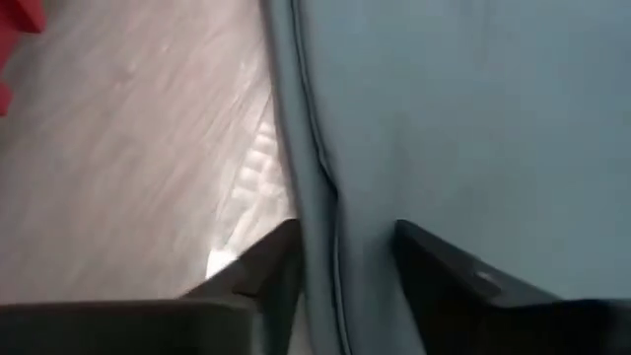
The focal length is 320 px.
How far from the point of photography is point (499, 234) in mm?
115

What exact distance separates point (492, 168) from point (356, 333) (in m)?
0.076

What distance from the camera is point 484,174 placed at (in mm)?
116

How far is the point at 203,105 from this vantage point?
10.0cm

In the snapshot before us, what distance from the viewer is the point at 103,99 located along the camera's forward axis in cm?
9.5

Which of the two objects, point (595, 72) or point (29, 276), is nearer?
point (29, 276)

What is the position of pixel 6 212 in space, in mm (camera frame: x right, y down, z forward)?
(-85, 9, 86)

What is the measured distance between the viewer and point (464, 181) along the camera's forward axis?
114 millimetres

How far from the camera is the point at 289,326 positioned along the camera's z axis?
0.084 m

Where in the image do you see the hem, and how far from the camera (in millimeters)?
(328, 244), 100 millimeters

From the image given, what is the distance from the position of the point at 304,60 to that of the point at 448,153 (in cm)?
6.0

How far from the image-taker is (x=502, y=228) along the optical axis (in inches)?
4.55

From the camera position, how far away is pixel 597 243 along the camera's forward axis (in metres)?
0.120

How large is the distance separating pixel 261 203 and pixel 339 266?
31 millimetres

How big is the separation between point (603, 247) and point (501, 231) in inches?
1.68

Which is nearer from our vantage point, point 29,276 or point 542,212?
point 29,276

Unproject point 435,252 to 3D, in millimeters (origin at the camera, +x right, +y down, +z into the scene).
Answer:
(29, 18, 78)
